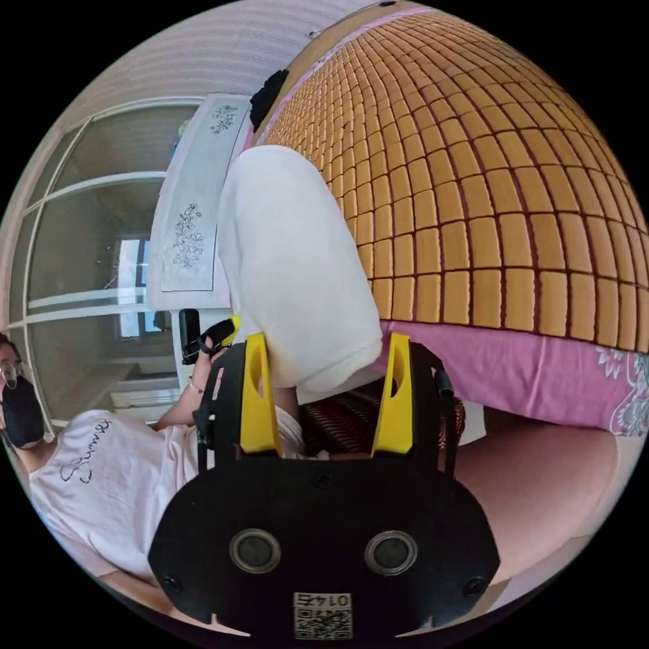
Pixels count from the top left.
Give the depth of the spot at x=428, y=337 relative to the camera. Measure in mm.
145 mm
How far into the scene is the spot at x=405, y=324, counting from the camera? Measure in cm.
16.4 cm
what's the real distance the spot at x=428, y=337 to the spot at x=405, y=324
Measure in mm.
26 mm
